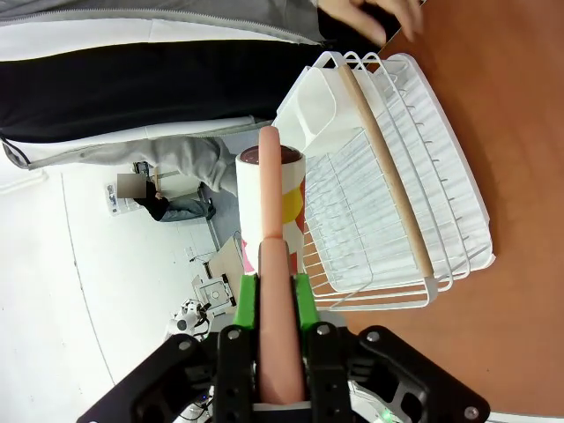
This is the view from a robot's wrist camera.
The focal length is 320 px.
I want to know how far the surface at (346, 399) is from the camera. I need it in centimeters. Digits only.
7.9

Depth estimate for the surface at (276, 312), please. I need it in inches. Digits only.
4.9

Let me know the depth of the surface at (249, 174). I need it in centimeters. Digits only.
18.9

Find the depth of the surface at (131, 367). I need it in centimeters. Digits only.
427.1

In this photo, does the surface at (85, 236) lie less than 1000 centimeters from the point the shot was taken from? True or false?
true

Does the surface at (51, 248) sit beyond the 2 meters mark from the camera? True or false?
true

